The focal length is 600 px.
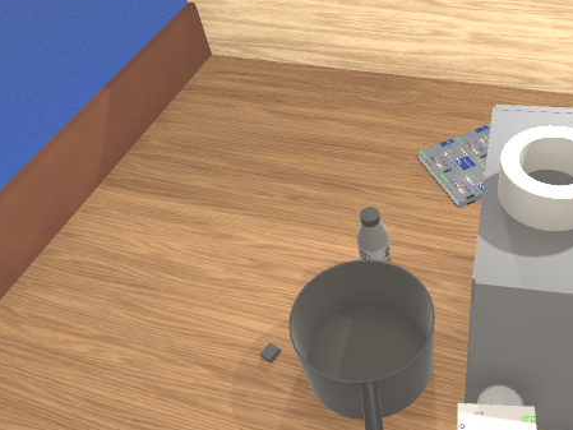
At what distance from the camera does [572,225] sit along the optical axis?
23.06 inches

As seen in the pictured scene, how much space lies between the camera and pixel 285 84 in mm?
1426

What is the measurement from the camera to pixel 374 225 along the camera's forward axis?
0.887 m

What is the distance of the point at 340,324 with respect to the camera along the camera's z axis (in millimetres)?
933

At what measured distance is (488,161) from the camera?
68.2cm

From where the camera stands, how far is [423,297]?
0.834 metres

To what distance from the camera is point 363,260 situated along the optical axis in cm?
87.0

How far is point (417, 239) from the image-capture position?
3.366 ft
